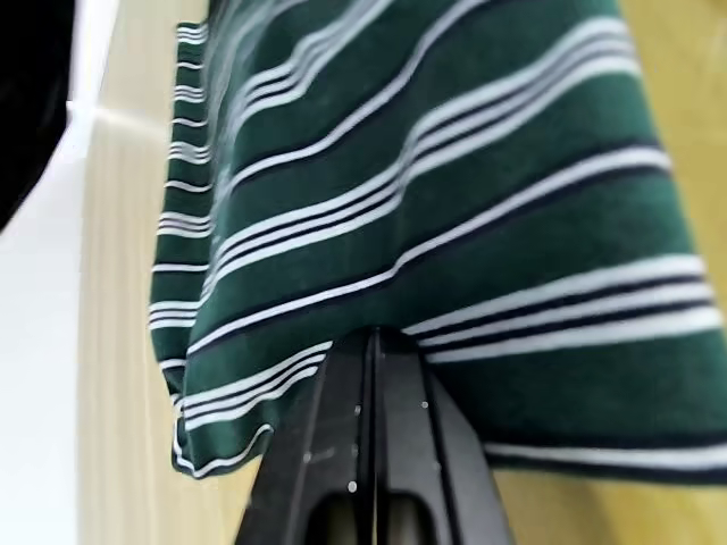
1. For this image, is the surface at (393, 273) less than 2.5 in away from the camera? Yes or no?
no
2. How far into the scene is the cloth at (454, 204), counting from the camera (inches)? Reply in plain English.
I'd say 3.3 in.
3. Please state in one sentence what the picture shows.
The picture shows a black gripper at a folded green striped fabric resting on a light wood-coloured surface.
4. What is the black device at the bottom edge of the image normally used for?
Gripping and holding objects.
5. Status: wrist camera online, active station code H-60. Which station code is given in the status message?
The active station code is H-60.
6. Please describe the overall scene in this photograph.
A dark green fabric with white and black stripes lies on a light wood-coloured surface. Black gripper fingers extend from the bottom edge of the view and meet the fabric. A white area and a black object are visible along the left side.
